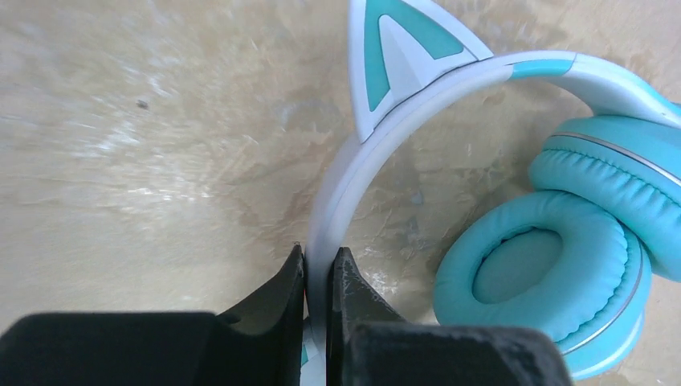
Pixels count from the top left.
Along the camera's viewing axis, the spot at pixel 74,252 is 0.15 metres out.
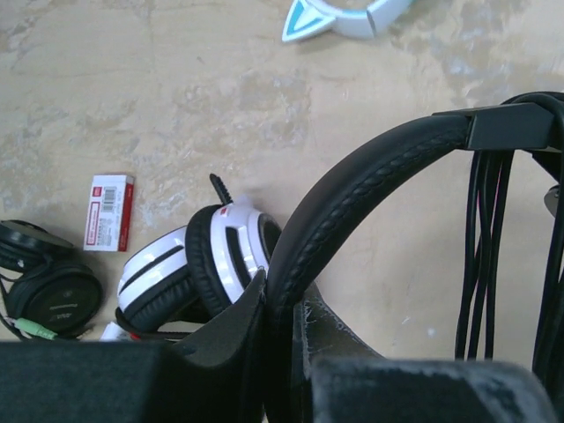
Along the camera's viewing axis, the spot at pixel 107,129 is 0.41 metres out.
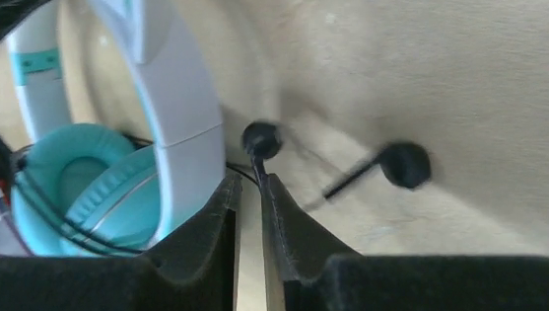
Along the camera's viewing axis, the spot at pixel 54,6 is 0.24 metres out.
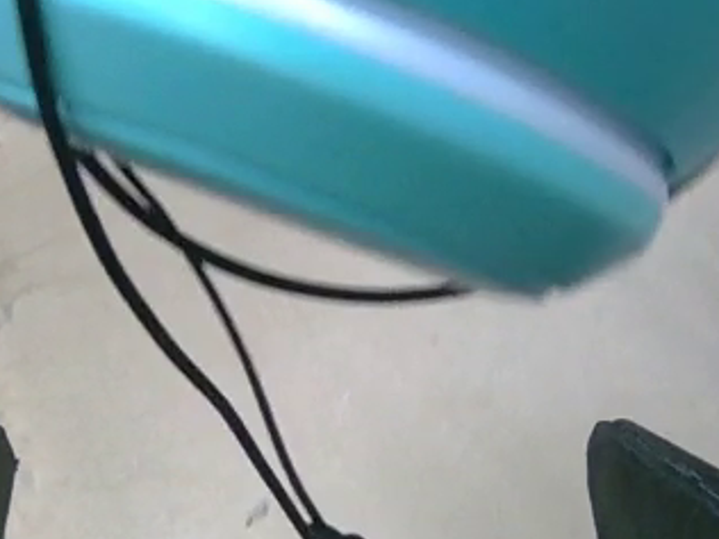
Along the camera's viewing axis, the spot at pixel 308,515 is 0.35 metres out.
